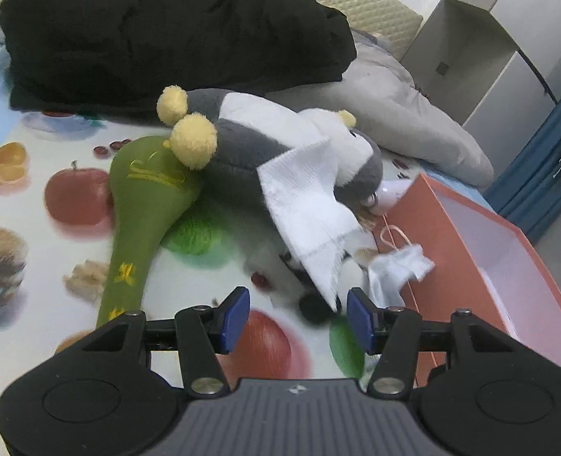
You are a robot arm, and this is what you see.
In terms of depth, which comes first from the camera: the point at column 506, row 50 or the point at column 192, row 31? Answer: The point at column 192, row 31.
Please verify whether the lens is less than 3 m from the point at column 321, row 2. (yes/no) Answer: Yes.
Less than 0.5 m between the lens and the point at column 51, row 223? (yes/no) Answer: Yes.
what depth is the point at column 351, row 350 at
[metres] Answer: Approximately 0.283 m.
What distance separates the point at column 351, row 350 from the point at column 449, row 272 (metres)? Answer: Approximately 0.134 m.
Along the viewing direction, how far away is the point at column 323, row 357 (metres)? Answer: Approximately 0.266 m.
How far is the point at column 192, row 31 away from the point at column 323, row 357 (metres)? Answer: Approximately 0.449 m.
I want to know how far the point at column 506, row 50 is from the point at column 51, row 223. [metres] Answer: Approximately 2.221 m.
